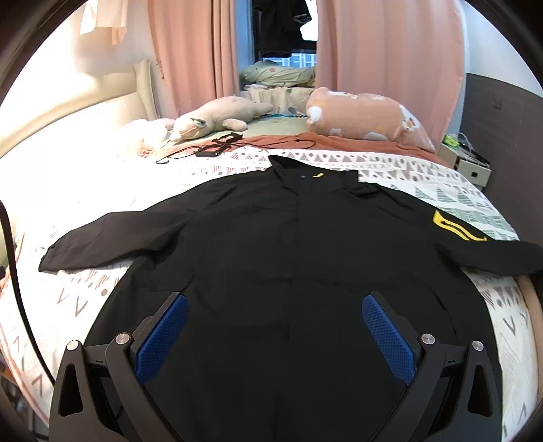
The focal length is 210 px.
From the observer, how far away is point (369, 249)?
0.299 meters

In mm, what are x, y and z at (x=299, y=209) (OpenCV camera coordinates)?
(46, -42, 387)

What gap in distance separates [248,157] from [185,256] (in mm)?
436

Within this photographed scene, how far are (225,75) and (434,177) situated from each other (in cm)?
137.9

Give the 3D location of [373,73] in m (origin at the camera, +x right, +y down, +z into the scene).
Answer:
(0.678, -1.081, 0.998)

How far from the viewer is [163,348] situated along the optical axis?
7.7cm

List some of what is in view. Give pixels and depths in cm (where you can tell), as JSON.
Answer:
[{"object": "large black jacket", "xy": [288, 258], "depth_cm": 29.3}, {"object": "nightstand", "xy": [465, 163]}]

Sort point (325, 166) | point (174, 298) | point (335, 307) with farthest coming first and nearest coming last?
1. point (325, 166)
2. point (335, 307)
3. point (174, 298)

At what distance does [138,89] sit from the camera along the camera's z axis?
3.457 ft

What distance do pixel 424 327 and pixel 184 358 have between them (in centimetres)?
28.8

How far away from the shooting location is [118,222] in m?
0.373

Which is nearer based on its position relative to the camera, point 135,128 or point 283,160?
point 283,160

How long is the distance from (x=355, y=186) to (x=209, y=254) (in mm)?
341

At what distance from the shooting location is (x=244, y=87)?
1.293 meters

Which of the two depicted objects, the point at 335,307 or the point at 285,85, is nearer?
the point at 335,307

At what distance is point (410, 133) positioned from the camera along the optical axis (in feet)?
2.398

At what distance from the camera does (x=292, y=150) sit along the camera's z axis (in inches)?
25.28

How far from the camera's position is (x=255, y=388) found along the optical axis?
16.1cm
